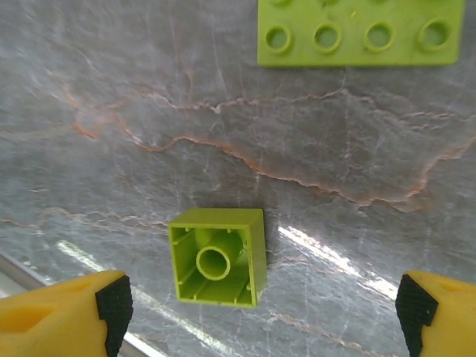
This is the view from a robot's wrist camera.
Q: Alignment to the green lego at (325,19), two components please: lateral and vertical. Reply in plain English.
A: Shift 20 mm to the right and 71 mm up.
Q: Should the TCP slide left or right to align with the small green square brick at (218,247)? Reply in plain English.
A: Left!
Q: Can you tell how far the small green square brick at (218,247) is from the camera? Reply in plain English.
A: I'd say 114 mm.
